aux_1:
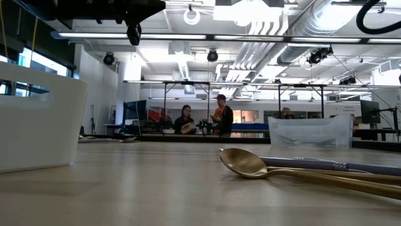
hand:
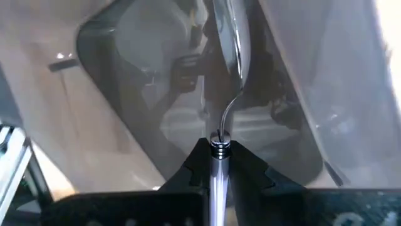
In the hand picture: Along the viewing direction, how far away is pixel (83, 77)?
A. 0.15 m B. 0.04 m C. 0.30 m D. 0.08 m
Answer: A. 0.15 m
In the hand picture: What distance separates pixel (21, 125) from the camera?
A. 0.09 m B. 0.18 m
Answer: B. 0.18 m
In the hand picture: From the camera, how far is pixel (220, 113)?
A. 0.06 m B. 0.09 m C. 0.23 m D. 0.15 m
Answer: D. 0.15 m
